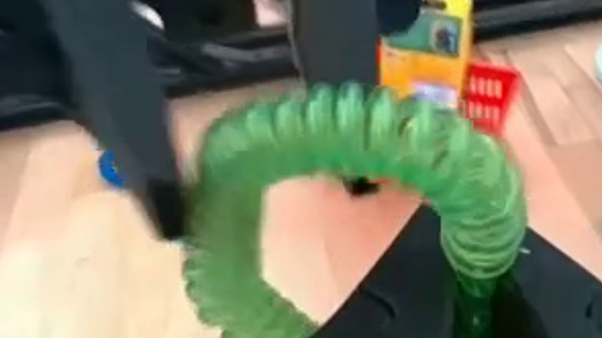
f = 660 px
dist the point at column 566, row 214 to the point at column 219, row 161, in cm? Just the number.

43.9

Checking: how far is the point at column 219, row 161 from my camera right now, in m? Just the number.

0.083

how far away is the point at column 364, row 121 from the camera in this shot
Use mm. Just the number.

75

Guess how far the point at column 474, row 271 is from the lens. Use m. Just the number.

0.081

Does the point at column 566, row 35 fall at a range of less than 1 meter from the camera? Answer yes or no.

yes

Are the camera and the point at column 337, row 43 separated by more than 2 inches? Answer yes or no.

yes

